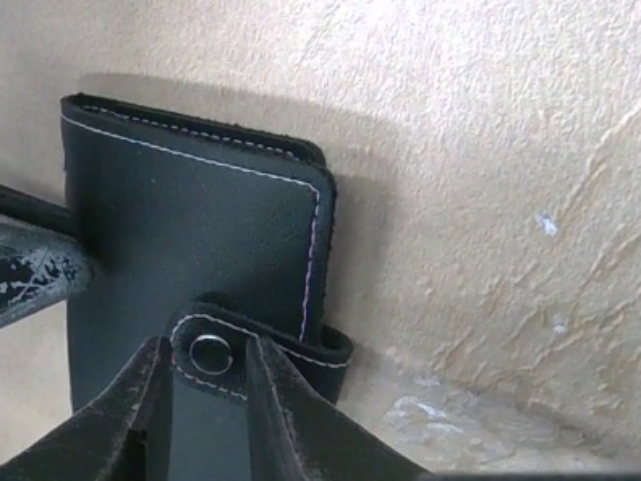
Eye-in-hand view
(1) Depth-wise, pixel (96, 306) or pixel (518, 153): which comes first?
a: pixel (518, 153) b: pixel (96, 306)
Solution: a
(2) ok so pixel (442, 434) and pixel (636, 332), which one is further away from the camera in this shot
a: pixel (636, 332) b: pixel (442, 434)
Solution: b
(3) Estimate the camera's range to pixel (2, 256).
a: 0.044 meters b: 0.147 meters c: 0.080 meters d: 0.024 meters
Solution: b
